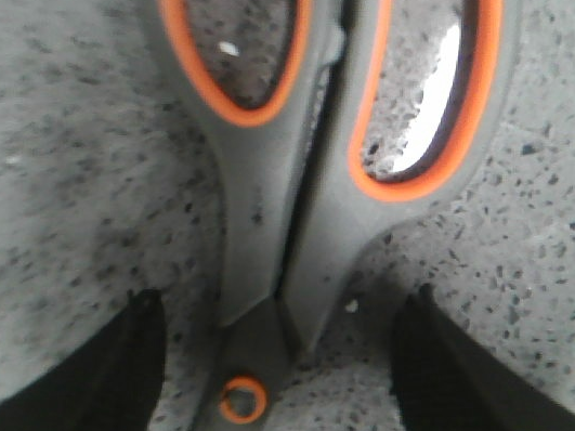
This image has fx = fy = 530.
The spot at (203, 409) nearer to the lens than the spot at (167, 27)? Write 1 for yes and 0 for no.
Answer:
0
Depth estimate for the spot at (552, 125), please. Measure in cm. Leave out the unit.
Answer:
12
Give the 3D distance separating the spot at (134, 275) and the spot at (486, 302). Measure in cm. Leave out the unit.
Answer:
8
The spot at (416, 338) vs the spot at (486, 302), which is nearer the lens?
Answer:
spot at (416, 338)
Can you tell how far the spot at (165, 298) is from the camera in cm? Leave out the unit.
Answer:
13
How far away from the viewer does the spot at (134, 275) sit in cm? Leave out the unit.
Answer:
13
